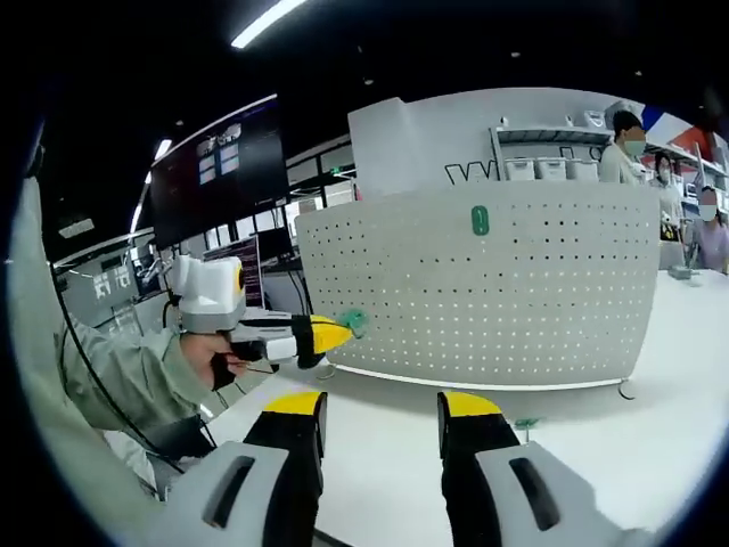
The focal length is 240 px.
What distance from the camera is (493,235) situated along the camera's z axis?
32.7 centimetres

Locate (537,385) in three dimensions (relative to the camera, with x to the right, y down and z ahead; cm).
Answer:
(30.2, 20.2, 35.5)

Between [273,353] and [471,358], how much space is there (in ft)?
1.118

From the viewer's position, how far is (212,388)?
0.635 feet

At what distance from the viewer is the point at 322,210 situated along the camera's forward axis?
0.448 meters

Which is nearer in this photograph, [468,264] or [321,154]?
[468,264]

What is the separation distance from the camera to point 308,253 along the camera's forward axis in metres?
0.498

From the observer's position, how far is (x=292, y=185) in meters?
4.182

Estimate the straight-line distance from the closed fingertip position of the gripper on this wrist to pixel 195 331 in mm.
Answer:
193

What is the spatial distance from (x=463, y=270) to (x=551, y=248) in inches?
5.86

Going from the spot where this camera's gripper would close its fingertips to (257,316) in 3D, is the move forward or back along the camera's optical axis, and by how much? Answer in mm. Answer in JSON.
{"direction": "forward", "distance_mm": 119}

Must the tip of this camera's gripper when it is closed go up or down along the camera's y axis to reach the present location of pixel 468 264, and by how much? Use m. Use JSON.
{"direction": "up", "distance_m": 0.079}

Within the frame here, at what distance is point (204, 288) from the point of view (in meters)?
0.178

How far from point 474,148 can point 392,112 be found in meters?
1.065

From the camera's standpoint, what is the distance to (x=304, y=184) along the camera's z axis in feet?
13.244

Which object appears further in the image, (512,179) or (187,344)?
(512,179)

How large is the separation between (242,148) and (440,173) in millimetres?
2479

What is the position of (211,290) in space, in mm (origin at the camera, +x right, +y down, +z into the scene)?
(-152, 9, 181)

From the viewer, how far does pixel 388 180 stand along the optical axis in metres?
2.668

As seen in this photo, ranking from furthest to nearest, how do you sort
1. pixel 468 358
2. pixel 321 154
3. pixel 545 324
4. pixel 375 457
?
pixel 321 154, pixel 468 358, pixel 545 324, pixel 375 457

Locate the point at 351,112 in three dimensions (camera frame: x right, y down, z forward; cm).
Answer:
(-35.4, -218.4, 257.8)

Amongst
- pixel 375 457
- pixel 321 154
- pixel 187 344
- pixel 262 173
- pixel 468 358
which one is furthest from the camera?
pixel 321 154

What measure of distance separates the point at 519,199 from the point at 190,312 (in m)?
0.424

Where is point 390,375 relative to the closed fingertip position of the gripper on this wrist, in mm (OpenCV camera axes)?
(14, 155, 376)

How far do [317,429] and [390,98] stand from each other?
10.744ft

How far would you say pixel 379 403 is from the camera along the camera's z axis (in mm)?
423

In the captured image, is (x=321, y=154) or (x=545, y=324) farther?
(x=321, y=154)
